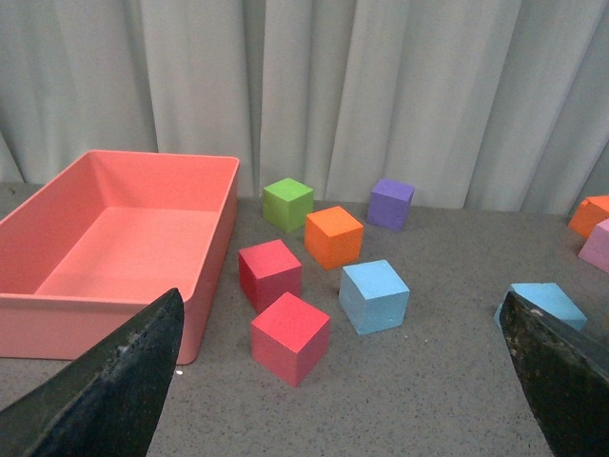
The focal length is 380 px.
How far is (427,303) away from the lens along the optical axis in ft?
1.650

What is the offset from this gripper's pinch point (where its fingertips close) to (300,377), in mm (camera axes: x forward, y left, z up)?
(282, 14, -127)

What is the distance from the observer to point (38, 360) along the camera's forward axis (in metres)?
0.395

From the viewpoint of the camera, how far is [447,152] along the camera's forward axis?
0.663m

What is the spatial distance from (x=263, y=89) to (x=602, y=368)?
0.601m

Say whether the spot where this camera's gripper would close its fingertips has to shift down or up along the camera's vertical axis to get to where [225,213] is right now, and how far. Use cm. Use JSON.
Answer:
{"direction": "up", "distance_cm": 4.6}

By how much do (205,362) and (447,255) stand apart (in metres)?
0.399

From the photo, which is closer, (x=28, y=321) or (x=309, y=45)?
(x=28, y=321)

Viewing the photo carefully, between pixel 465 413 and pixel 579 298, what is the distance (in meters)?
0.291

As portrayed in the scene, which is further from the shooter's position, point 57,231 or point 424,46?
point 424,46

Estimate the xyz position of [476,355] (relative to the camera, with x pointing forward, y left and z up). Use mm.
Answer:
(434, -198, -140)

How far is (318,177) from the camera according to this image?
2.340 ft

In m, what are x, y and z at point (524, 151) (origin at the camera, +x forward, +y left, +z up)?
(0.661, -0.387, 0.144)

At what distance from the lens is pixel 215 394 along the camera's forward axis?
14.76 inches

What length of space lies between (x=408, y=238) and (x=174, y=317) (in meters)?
0.580

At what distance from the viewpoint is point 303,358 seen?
37.2 cm

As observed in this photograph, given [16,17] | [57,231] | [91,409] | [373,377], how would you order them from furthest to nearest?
[16,17]
[57,231]
[373,377]
[91,409]

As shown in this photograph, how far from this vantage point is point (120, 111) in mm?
638

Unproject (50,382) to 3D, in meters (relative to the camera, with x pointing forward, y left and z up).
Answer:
(0.066, 0.045, -0.026)

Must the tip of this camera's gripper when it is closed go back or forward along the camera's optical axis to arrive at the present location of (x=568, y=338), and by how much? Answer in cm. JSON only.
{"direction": "back", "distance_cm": 2.4}

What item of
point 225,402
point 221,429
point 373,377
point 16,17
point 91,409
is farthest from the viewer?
point 16,17

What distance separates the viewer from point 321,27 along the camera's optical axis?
579mm

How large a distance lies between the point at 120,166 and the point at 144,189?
0.171 ft

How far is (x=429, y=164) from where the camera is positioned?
68.1 centimetres

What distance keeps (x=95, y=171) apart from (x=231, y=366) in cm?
41.2

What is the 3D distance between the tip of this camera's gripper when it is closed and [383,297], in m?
0.337

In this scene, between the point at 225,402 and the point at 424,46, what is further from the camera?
the point at 424,46
